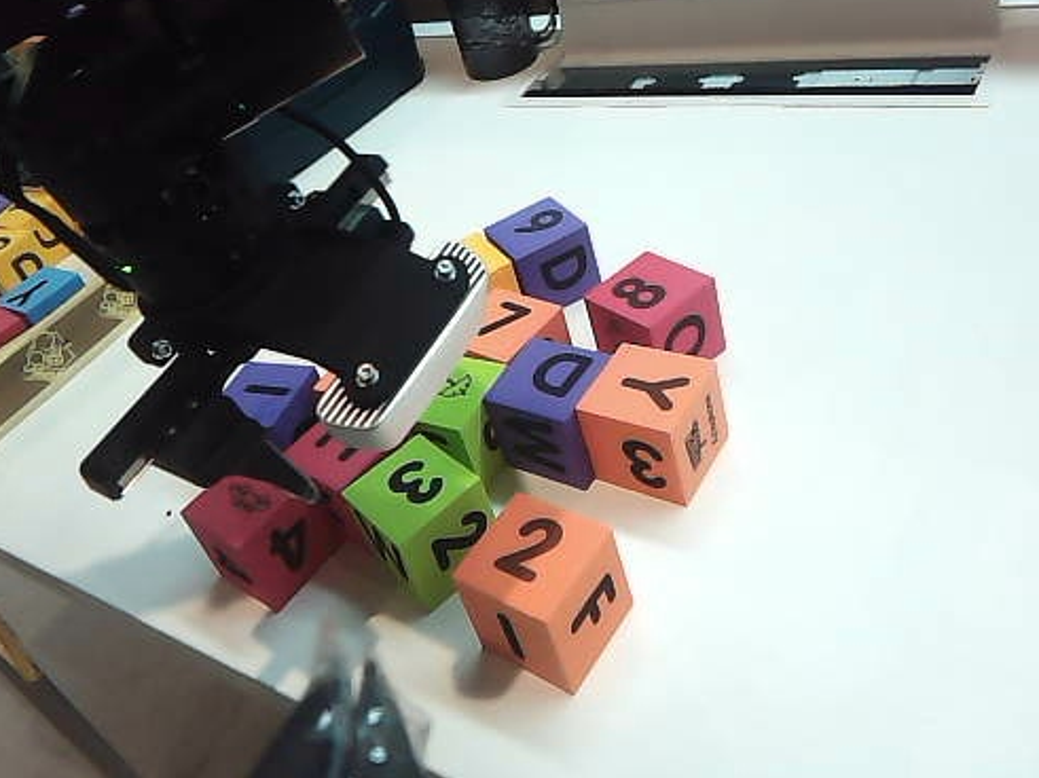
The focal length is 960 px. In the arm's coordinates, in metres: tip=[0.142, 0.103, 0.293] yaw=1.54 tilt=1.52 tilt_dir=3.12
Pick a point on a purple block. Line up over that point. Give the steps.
Purple block: at (544, 381)
Spot straight below the gripper: below the picture
Error right in the picture ≈ -0.012 m
Error up in the picture ≈ 0.322 m
Picture right, in the arm's axes = (cos(yaw), sin(yaw)) = (cos(1.54), sin(1.54)) = (0.031, 1.000)
Picture up, in the arm's axes = (-sin(yaw), cos(yaw)) = (-1.000, 0.031)
Move = error right * picture right + error up * picture up = -0.012 * (0.031, 1.000) + 0.322 * (-1.000, 0.031) = (-0.322, -0.002) m
New position = tip + move = (0.142, 0.103) + (-0.322, -0.002) = (-0.180, 0.101) m
Length of the move = sqrt((-0.322)^2 + (-0.002)^2) = 0.322 m
Already lined up (within 0.02 m)? 0.322 >= 0.02, so no
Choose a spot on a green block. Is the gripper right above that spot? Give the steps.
Green block: at (422, 506)
Spot straight below the gripper: below the picture
Error right in the picture ≈ -0.075 m
Error up in the picture ≈ 0.254 m
Picture right, in the arm's axes = (cos(yaw), sin(yaw)) = (cos(1.54), sin(1.54)) = (0.031, 1.000)
Picture up, in the arm's axes = (-sin(yaw), cos(yaw)) = (-1.000, 0.031)
Move = error right * picture right + error up * picture up = -0.075 * (0.031, 1.000) + 0.254 * (-1.000, 0.031) = (-0.256, -0.067) m
New position = tip + move = (0.142, 0.103) + (-0.256, -0.067) = (-0.114, 0.036) m
Length of the move = sqrt((-0.256)^2 + (-0.067)^2) = 0.265 m
Lined up (within 0.02 m)? 0.265 >= 0.02, so no
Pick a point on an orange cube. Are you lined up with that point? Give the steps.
Orange cube: at (544, 590)
Spot straight below the gripper: below the picture
Error right in the picture ≈ -0.022 m
Error up in the picture ≈ 0.195 m
Picture right, in the arm's axes = (cos(yaw), sin(yaw)) = (cos(1.54), sin(1.54)) = (0.031, 1.000)
Picture up, in the arm's axes = (-sin(yaw), cos(yaw)) = (-1.000, 0.031)
Move = error right * picture right + error up * picture up = -0.022 * (0.031, 1.000) + 0.195 * (-1.000, 0.031) = (-0.196, -0.016) m
New position = tip + move = (0.142, 0.103) + (-0.196, -0.016) = (-0.054, 0.087) m
Length of the move = sqrt((-0.196)^2 + (-0.016)^2) = 0.197 m
Lined up (within 0.02 m)? 0.197 >= 0.02, so no
